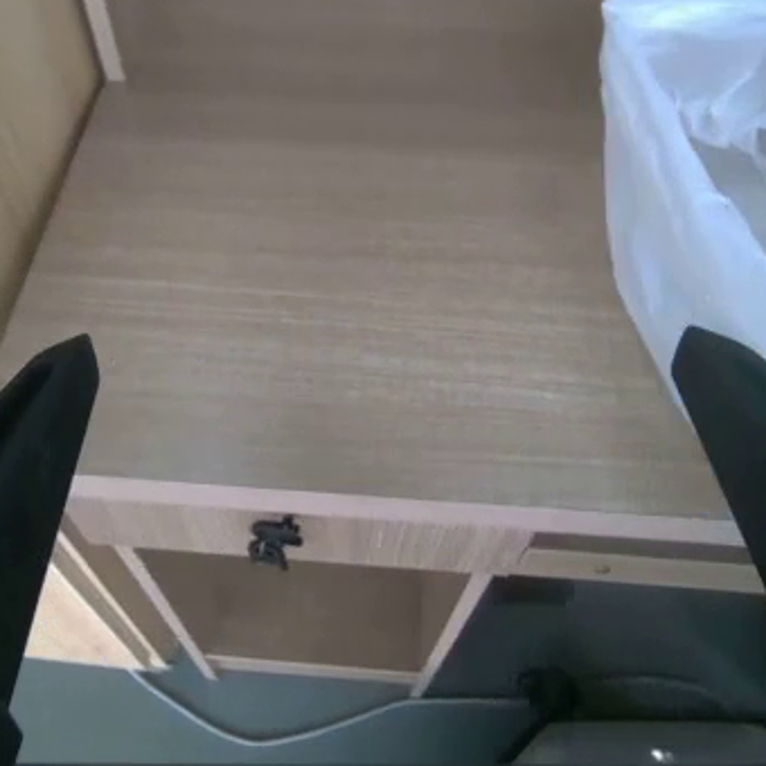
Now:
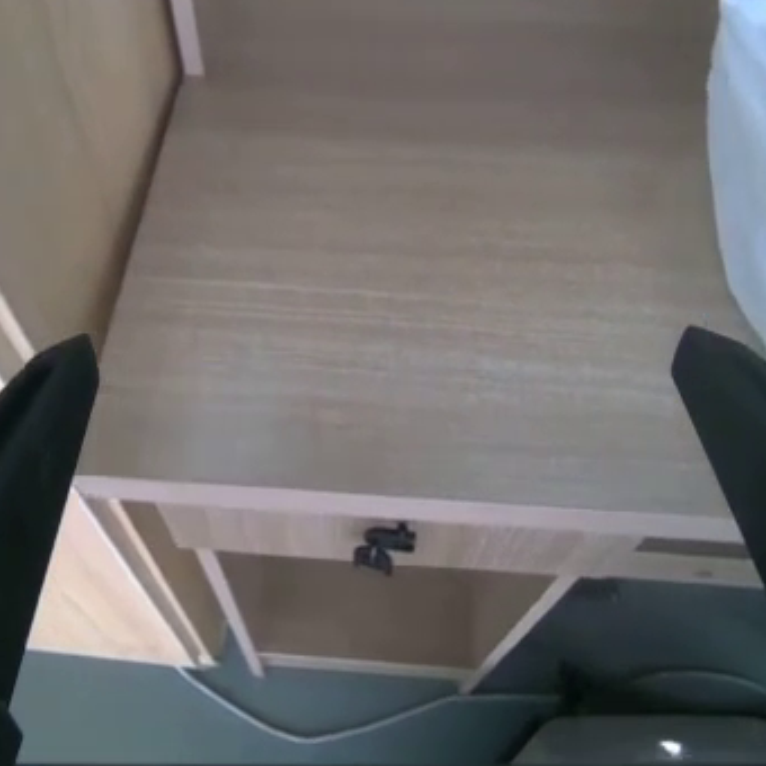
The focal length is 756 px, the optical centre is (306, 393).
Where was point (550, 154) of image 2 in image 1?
[457, 157]
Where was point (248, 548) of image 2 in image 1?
[156, 544]
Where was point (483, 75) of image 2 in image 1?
[398, 81]
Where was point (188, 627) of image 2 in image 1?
[132, 628]
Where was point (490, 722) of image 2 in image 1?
[441, 726]
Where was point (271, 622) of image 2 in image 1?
[216, 625]
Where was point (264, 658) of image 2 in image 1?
[213, 661]
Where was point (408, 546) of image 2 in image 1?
[296, 539]
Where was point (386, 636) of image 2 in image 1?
[334, 639]
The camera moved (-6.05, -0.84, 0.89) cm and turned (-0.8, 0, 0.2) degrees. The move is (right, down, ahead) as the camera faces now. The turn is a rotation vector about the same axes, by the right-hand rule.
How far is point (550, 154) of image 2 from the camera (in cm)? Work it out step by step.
Same point in image 1: (457, 157)
Lens distortion: small
Corrected for the turn = (457, 157) rotated by (0.8, 0, -0.2) degrees = (457, 145)
Parallax in x = 457 - 550 = -93 px
Pixels from centre = 457 - 306 = 151 px
Depth = (focal length · move right - pixels from centre · move ahead) / parallax = (756 · (-6.05) - 151 · 0.89) / (-93) = (-4573.8 - 134.39) / (-93) = -4708.19 / (-93) = 50.6 cm
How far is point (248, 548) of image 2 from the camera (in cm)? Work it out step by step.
Same point in image 1: (156, 544)
Lens distortion: small
Corrected for the turn = (156, 544) rotated by (0.8, 0, -0.2) degrees = (157, 534)
Parallax in x = 157 - 248 = -91 px
Pixels from centre = 157 - 306 = -149 px
Depth = (focal length · move right - pixels from centre · move ahead) / parallax = (756 · (-6.05) - (-149) · 0.89) / (-91) = (-4573.8 - (-132.61)) / (-91) = -4441.19 / (-91) = 48.8 cm
